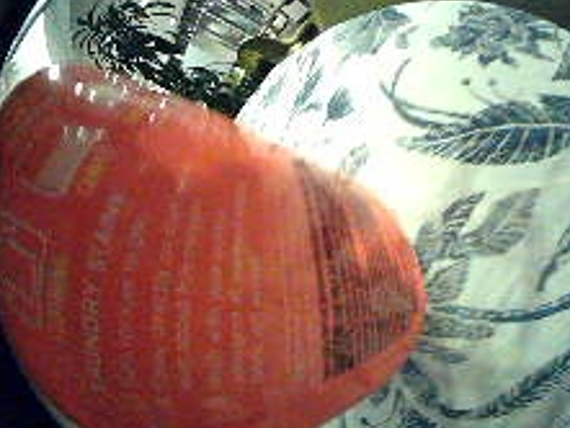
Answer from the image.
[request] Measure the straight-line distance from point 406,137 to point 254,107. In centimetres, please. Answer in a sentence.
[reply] Between point 406,137 and point 254,107, the distance is 34.4 cm.
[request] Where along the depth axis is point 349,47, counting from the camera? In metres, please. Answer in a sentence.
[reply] Point 349,47 has a depth from the camera of 0.145 m.
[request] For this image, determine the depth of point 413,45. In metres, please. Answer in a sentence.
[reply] Point 413,45 sits 0.083 m from the camera.
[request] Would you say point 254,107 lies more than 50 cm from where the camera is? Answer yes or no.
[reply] no
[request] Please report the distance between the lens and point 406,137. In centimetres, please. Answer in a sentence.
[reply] Point 406,137 has a depth from the camera of 8.4 cm.
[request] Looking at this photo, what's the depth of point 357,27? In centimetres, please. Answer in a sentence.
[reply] Point 357,27 lies at roughly 14.2 cm from the camera.
